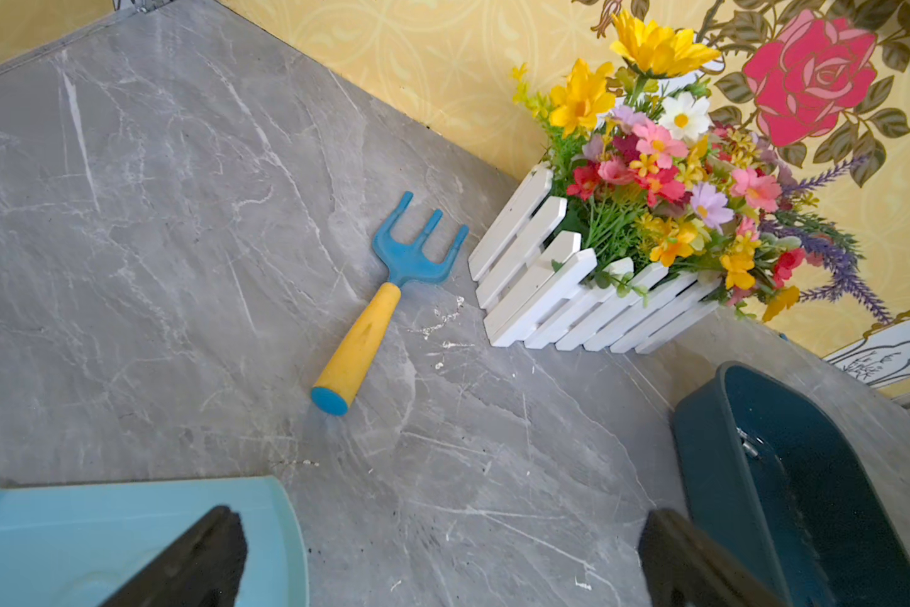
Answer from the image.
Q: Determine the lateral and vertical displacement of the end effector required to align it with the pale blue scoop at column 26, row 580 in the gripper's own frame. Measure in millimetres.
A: That's 166 millimetres to the left and 87 millimetres down.
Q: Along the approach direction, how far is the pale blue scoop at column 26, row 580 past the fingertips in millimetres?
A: The pale blue scoop at column 26, row 580: 41 millimetres.
